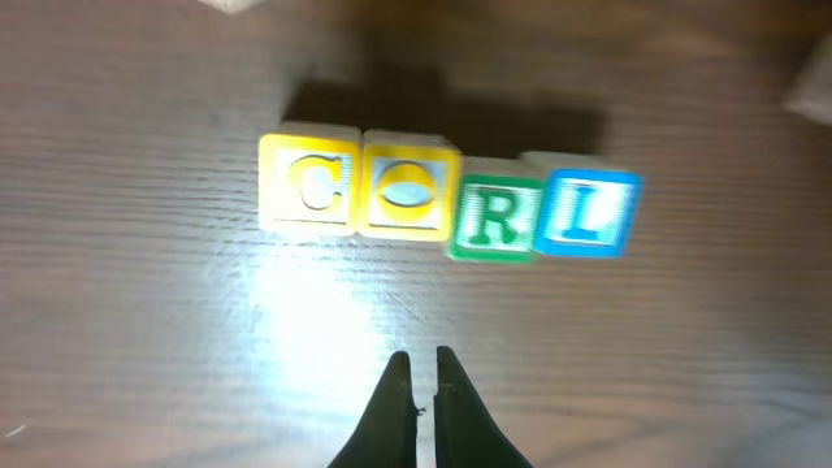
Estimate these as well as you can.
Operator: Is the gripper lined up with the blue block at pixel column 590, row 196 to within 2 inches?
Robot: Nope.
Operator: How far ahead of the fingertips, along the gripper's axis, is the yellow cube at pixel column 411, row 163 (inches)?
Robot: 2.1 inches.
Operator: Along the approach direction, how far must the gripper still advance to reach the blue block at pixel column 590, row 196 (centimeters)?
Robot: 6.0 centimeters.
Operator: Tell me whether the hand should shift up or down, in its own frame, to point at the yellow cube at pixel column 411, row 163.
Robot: Up.
